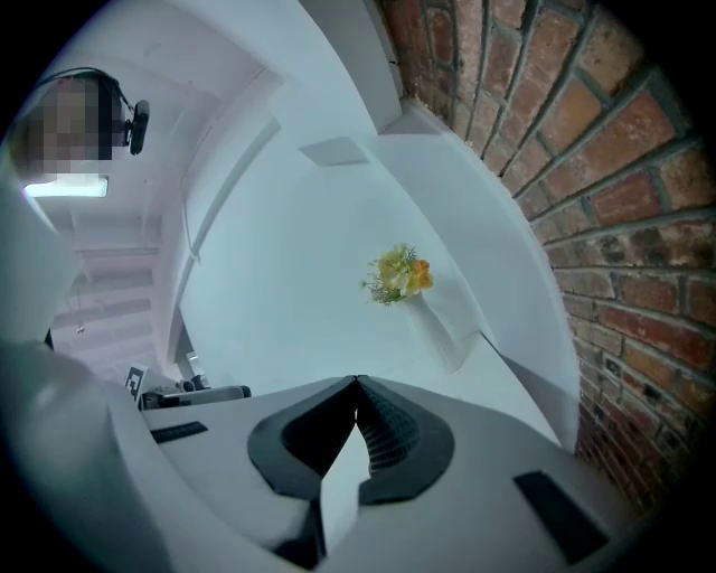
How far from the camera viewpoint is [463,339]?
1.574 feet

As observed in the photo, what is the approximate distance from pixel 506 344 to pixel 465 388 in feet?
0.500

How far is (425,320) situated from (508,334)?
0.686ft

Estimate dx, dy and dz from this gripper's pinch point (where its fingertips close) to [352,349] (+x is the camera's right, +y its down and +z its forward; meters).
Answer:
(-0.015, 0.191, 0.536)

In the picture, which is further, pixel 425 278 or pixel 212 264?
pixel 212 264

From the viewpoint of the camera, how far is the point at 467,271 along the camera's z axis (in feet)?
1.134

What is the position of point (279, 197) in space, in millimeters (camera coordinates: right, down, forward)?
(-378, -431, 707)

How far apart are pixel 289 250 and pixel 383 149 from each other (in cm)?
53.7

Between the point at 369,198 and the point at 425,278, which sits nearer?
the point at 425,278

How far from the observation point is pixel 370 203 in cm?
55.9

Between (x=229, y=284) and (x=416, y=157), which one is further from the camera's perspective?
(x=229, y=284)

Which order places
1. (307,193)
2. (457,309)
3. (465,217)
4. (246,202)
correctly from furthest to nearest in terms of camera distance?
(246,202), (307,193), (457,309), (465,217)

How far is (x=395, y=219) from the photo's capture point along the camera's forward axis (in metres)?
0.533

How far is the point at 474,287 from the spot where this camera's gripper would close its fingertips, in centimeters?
36.5

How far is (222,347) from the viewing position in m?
1.051

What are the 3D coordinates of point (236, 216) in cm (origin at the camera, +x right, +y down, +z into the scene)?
(-73.2, -42.9, 84.3)

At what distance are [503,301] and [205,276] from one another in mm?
1704

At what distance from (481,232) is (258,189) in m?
1.005

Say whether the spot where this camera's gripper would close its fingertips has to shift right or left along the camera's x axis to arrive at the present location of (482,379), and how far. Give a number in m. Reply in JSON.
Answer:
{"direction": "right", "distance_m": 0.269}

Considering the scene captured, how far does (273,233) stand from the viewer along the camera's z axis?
0.735 metres

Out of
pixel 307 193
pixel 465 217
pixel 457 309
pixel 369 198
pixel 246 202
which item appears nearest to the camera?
pixel 465 217

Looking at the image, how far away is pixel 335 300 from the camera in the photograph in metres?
0.647

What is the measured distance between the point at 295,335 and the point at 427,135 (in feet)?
2.866

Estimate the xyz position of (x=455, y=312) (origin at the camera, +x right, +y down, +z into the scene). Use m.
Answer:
(0.311, 0.080, 0.494)

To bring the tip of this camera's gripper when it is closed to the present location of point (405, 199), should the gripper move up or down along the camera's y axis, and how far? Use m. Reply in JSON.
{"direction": "up", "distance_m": 0.279}

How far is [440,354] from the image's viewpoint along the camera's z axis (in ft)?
1.238

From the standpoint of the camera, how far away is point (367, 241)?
22.77 inches
